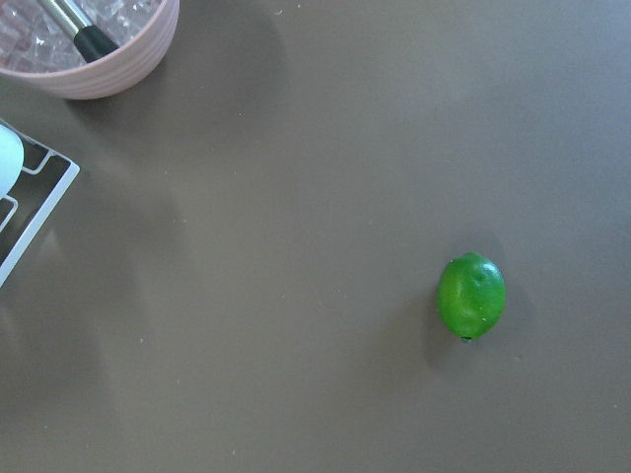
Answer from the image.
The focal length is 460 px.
Question: Estimate how far the green lemon at pixel (471, 293) lies from the pink bowl at pixel (104, 78) in the physical scene. (Unit: mm) Format: JSON
Answer: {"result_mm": 343}

Question: At what distance from the camera does the green lemon appear in mm? Format: JSON
Answer: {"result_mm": 360}

Question: Please work out how wide the green lemon is. (Unit: mm) Format: JSON
Answer: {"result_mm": 51}

Question: Need depth of the pink bowl from the camera. (Unit: mm) Format: JSON
Answer: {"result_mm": 374}

